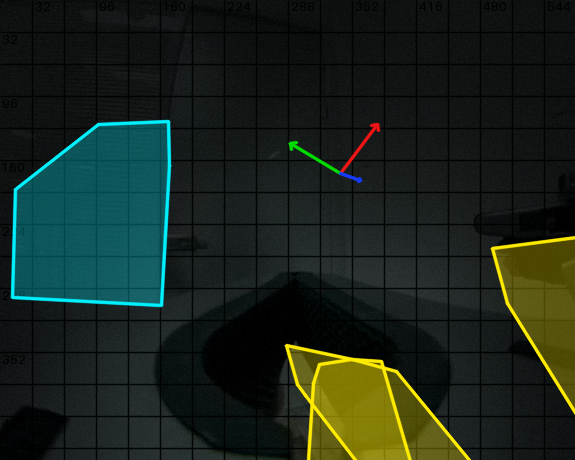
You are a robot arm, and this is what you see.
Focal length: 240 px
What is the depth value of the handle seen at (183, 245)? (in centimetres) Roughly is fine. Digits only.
110
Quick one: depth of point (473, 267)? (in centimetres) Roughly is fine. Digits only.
82
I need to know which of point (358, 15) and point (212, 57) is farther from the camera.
point (358, 15)
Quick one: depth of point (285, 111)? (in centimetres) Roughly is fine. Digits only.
116
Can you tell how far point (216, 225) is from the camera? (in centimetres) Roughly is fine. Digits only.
114
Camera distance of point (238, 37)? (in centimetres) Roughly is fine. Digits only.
101
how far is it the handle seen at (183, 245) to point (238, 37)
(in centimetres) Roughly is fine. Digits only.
112
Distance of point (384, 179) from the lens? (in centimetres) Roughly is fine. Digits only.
121
